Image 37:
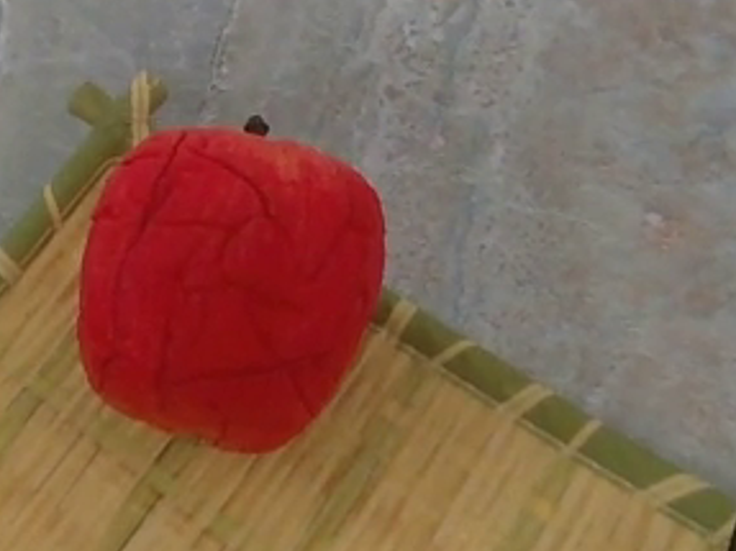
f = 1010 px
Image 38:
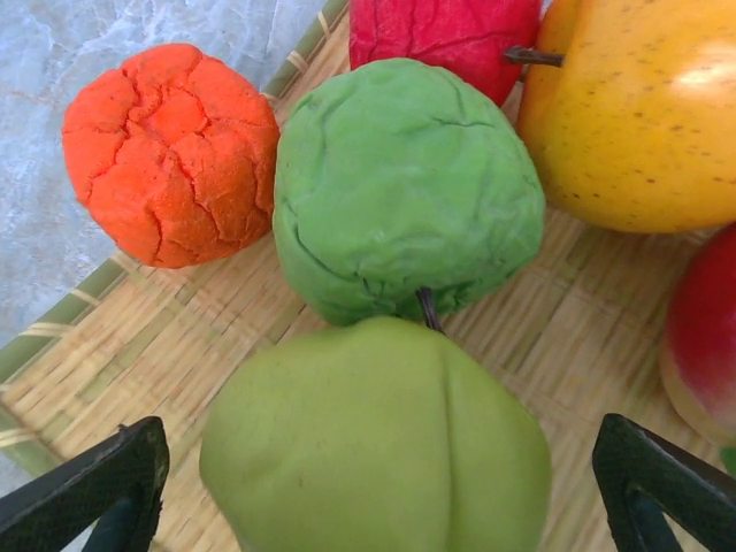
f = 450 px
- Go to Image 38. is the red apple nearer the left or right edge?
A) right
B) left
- A) right
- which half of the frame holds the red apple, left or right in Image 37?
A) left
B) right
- A) left
